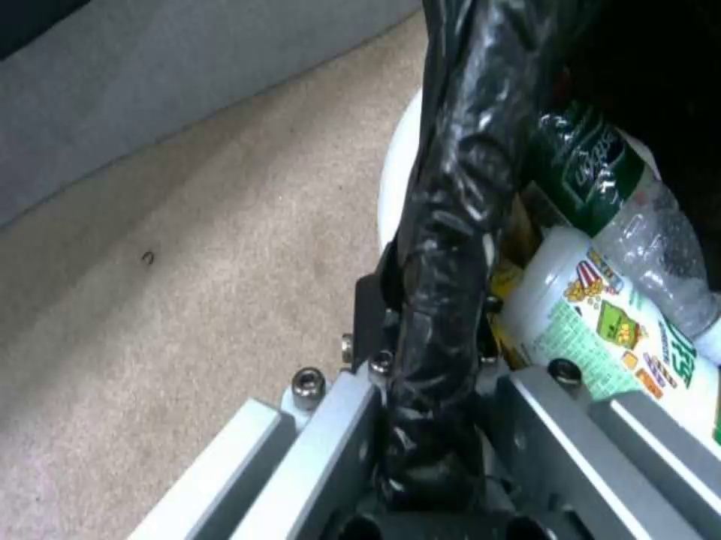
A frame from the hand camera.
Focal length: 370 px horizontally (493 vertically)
Distance from camera to the point at [344, 58] minus distance to the point at [366, 247]: what is it in mm? Use a full sentence.
Compared with the point at [366, 247], the point at [344, 58] is farther from the lens by 101 millimetres.
depth from camera for the point at [598, 337]
Measure in mm. Use a full sentence.
The point at [598, 337] sits 159 millimetres from the camera.
How far are the point at [251, 143] and the point at [227, 288] from each other in mm? Use a full sentence.
The actual distance between the point at [251, 143] and the point at [227, 288] is close to 161 millimetres.
Find the distance between the point at [375, 111] and the camera. Measure in mm. Use a full sentence.
Measured from the camera, the point at [375, 111] is 496 millimetres away.
Which of these is closer to the viewer: the point at [227, 288] or the point at [251, 143]? Use a full sentence.
In the depth comparison of the point at [227, 288] and the point at [251, 143], the closer one is the point at [227, 288].
Depth reading at the point at [100, 512] in mm? Use a full sentence.
Measured from the camera, the point at [100, 512] is 349 millimetres away.
Roughly how far is the point at [598, 337] from the point at [100, 512] in the actual scene in mm? Use a full sentence.
A straight line from the point at [598, 337] to the point at [100, 512] would be 430 millimetres long.
